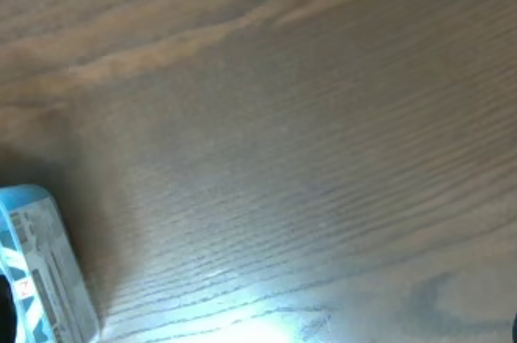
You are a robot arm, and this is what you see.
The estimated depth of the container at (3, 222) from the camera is 0.253 metres.
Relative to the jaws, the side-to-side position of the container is 0.131 metres left.
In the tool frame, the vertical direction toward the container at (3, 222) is down.
